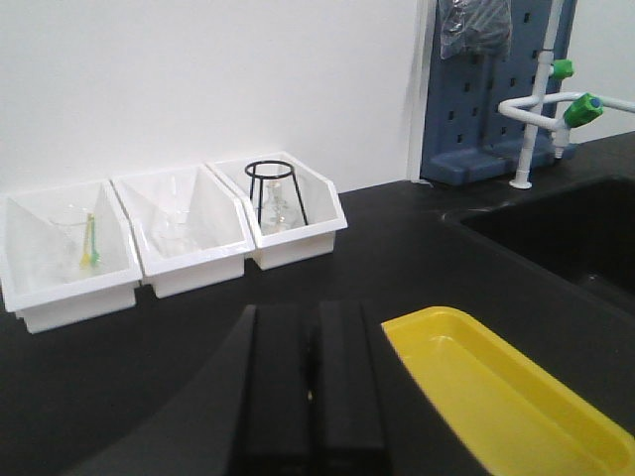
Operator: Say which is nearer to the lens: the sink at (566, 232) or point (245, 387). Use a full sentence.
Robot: Between the sink at (566, 232) and point (245, 387), the one closer to the camera is point (245, 387).
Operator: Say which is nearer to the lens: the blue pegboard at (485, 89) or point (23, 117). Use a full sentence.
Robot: Between the blue pegboard at (485, 89) and point (23, 117), the one closer to the camera is point (23, 117).
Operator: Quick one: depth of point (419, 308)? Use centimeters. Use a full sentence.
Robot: The distance between the lens and point (419, 308) is 65.9 centimeters.
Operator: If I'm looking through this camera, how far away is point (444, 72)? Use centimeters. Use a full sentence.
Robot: Point (444, 72) sits 99.6 centimeters from the camera.
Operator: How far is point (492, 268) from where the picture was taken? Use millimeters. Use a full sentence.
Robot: In this image, the depth of point (492, 268) is roughly 753 millimeters.
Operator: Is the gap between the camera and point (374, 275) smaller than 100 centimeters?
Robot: yep
